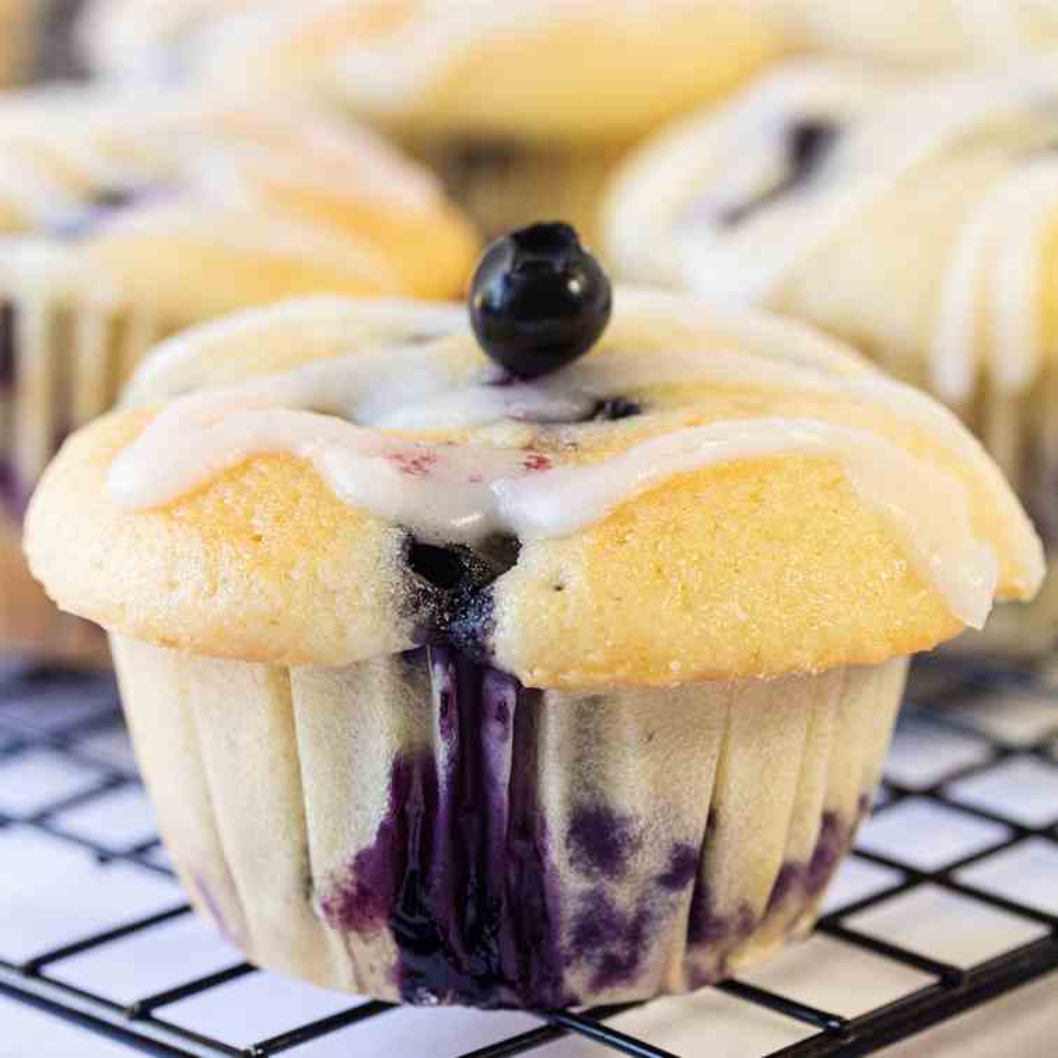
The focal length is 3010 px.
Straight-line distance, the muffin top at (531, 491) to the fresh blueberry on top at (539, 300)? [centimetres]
1.9

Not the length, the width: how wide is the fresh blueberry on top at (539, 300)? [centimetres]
1.1

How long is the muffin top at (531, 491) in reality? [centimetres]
7.4

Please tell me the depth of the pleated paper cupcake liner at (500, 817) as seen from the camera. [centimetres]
23.1

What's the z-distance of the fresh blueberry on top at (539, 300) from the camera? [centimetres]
23.7

